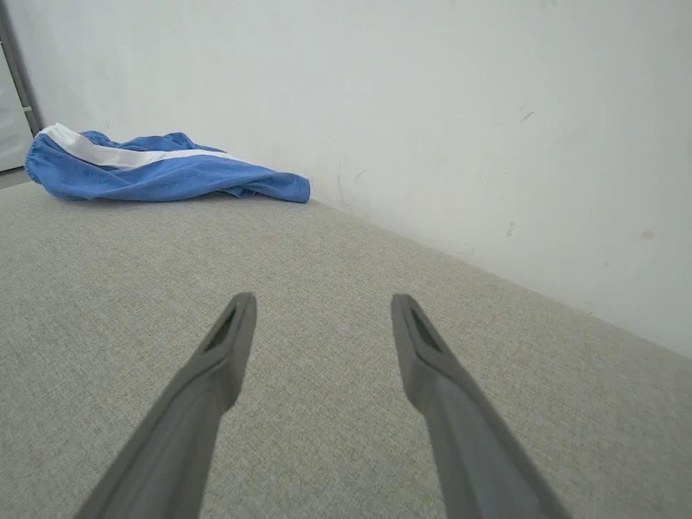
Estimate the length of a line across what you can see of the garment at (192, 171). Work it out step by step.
Actual size ≈ 29.8 cm
Endpoints: (26, 158), (307, 180)
Size in pixels = √((307 - 26)² + (180 - 158)²) = 282 px
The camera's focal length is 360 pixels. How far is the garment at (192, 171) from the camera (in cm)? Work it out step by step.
Depth = focal length × actual size / size in pixels = 360 × 29.8 / 282 = 38.0 cm
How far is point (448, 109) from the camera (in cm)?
42.2
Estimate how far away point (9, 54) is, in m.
1.301
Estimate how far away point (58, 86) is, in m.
1.206
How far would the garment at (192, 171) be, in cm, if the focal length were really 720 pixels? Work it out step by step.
Depth = focal length × actual size / size in pixels = 720 × 29.8 / 282 = 76.1 cm
